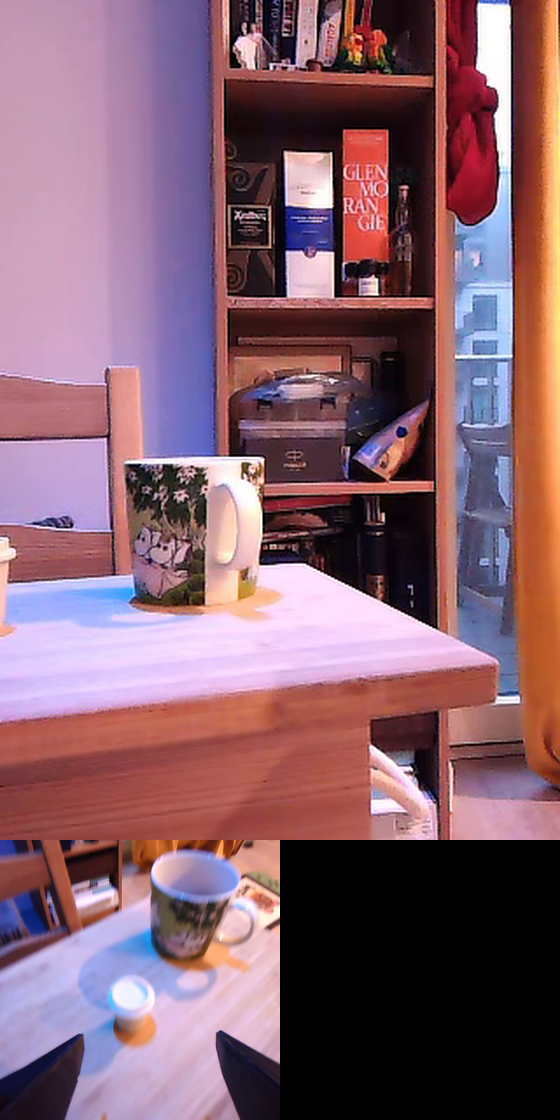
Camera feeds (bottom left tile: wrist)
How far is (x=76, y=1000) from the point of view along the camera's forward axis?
0.25m

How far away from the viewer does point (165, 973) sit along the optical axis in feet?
0.91

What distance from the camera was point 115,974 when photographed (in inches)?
10.73

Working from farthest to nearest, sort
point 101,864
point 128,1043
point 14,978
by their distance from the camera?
point 101,864
point 14,978
point 128,1043

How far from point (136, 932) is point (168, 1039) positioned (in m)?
0.14

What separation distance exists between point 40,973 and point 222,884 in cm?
20.5

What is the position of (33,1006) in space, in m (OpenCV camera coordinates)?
(-0.098, 0.025, 0.243)

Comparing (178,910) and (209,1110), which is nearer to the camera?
(209,1110)

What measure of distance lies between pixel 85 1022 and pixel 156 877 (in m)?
0.15

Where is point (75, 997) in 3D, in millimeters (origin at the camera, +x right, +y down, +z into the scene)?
(-62, 17, 252)

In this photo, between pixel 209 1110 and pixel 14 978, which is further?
pixel 14 978

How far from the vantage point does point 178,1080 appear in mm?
207

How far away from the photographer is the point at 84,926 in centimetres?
139.0

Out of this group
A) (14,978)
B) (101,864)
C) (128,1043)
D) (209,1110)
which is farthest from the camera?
(101,864)

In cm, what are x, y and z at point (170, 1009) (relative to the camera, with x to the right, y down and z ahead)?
(2.9, 2.8, 24.9)

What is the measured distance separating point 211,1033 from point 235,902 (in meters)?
0.12

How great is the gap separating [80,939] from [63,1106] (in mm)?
225

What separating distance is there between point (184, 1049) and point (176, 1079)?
0.089 feet

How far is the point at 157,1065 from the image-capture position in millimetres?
214

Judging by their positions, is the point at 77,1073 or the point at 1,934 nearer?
the point at 77,1073

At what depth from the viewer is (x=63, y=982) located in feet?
0.86

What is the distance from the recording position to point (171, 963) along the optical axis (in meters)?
0.29

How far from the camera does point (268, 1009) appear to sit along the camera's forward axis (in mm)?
254
